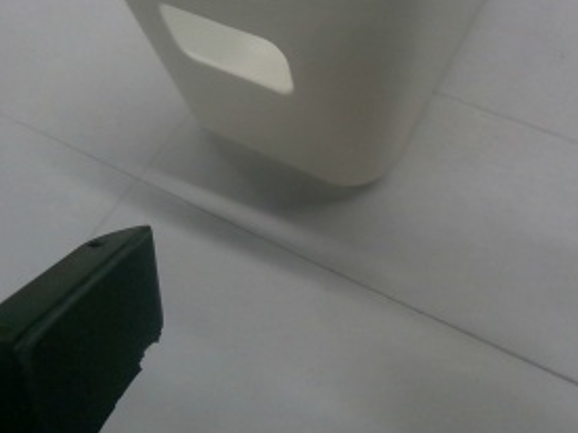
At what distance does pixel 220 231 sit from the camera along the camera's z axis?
0.178 metres

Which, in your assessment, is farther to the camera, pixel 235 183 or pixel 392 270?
pixel 235 183

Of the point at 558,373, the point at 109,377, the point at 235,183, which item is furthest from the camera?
the point at 235,183

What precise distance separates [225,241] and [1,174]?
0.103m

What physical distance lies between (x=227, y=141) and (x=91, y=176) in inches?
2.25

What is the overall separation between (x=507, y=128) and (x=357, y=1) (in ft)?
0.397

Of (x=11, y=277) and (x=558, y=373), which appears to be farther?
(x=11, y=277)

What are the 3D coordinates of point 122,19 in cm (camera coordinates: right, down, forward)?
(-8.2, -9.8, 23.7)

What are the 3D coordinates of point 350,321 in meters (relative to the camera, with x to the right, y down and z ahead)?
(0.022, 0.036, 0.156)

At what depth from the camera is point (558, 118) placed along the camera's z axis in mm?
181

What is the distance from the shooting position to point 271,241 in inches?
6.82

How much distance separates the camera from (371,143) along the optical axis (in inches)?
5.65

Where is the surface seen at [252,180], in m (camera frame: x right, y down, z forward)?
(-0.014, -0.014, 0.186)

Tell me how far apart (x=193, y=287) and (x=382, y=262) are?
69 mm

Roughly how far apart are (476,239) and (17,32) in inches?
9.43

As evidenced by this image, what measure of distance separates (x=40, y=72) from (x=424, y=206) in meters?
0.188

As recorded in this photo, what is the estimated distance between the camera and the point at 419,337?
151mm

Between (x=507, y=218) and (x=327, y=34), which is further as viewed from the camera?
(x=507, y=218)

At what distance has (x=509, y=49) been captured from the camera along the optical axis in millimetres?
200

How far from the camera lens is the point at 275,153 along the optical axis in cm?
17.4

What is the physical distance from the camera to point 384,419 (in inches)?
5.57

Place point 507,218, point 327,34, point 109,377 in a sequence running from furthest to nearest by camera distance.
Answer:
point 507,218
point 327,34
point 109,377

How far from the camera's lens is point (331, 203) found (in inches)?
6.96
